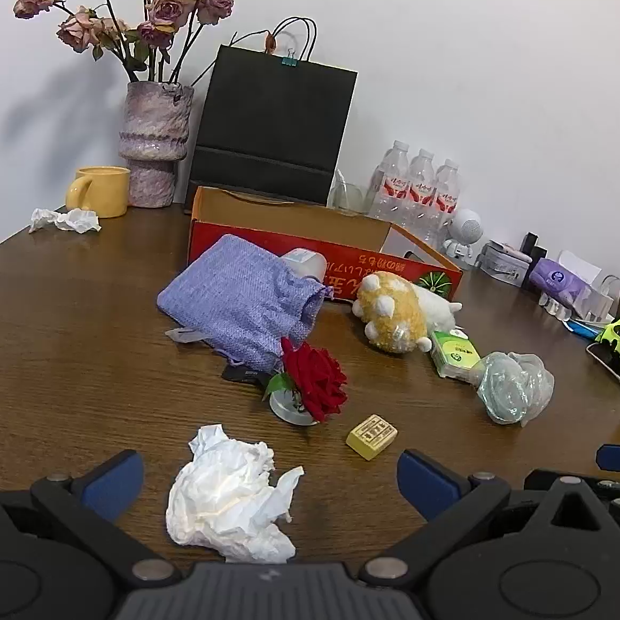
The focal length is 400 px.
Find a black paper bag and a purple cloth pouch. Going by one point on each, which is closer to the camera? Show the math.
Black paper bag: at (273, 130), depth ≈ 62.1 cm
Purple cloth pouch: at (235, 301), depth ≈ 30.8 cm
Comparison: 30.8 < 62.1
Answer: purple cloth pouch
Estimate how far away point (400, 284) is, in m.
0.384
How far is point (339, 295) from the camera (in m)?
0.443
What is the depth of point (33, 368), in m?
0.251
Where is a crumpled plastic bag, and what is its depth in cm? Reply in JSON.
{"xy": [513, 387], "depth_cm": 28.8}
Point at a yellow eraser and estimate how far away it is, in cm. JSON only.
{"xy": [372, 437], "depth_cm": 24.6}
